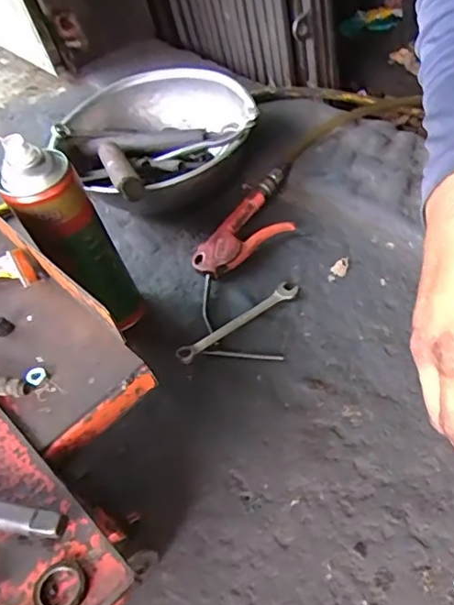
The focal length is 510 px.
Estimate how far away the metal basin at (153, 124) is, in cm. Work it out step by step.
Edge pixels: (49, 150), (248, 92)
Actual size across the line of sight ≈ 28.2 cm
Size in pixels = √((248 - 49)² + (150 - 92)²) = 207 px
Distance = focal length · actual size / size in pixels = 510 · 28.2 / 207 = 69.5 cm
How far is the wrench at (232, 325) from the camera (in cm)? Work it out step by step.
Edge pixels: (178, 359), (298, 285)
Actual size across the line of sight ≈ 15.7 cm
Size in pixels = √((298 - 178)² + (359 - 285)²) = 141 px
Distance = focal length · actual size / size in pixels = 510 · 15.7 / 141 = 56.8 cm
